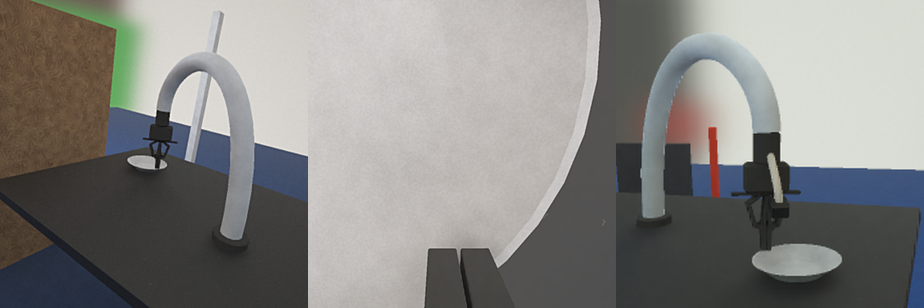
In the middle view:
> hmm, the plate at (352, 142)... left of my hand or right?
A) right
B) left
B)
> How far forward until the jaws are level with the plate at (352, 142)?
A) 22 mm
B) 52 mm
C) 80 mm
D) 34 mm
A)
